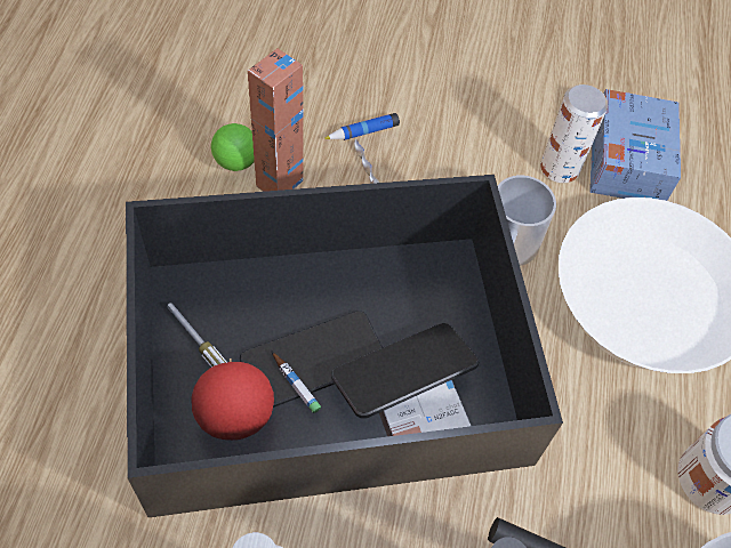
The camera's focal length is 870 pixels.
Q: What's the distance from my viewpoint to point (167, 385)?
A: Looks like 94.6 cm.
Q: How far are the box at (636, 147) and the ball at (233, 147) from each other?
A: Close to 50.2 cm.
Q: So how far away from us is the ball at (233, 147) in this picture?
A: It's about 106.1 cm away.
Q: So how far away from us is the can at (573, 133) in this picture?
A: Approximately 104.3 cm.
